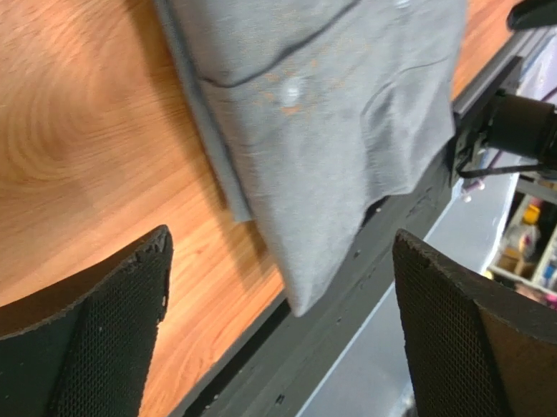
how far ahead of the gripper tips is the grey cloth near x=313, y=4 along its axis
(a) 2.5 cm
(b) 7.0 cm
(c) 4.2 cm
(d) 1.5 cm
b
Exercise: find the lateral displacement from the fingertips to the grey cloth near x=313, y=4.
right 1.1 cm
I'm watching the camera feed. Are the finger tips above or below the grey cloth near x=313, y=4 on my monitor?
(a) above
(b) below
b
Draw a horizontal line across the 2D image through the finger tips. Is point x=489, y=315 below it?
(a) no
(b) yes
b
